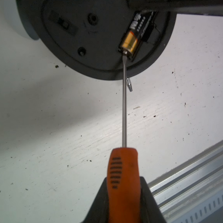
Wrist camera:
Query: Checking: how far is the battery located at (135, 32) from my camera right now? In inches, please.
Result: 4.0 in
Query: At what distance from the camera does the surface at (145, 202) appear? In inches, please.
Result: 2.7 in
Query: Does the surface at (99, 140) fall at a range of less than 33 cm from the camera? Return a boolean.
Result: true
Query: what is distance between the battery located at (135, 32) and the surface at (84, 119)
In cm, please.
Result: 10.9 cm
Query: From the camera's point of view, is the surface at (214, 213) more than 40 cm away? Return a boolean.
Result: false
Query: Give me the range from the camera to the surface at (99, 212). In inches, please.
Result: 2.5 in
